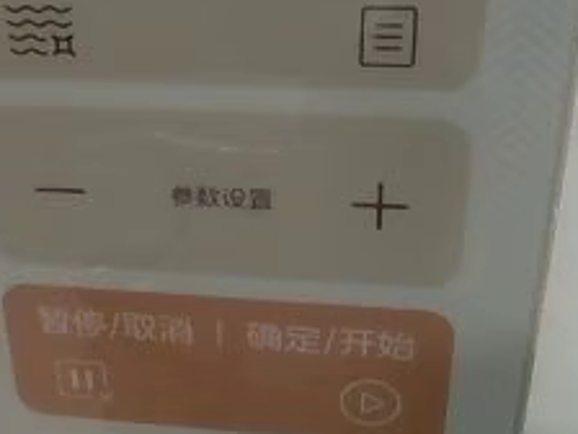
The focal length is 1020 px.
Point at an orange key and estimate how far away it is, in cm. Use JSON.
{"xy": [225, 370], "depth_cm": 13.6}
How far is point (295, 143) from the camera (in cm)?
11.7
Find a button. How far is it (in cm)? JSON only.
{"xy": [104, 375], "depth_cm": 14.1}
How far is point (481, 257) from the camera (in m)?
0.120
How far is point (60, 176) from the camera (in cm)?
12.6
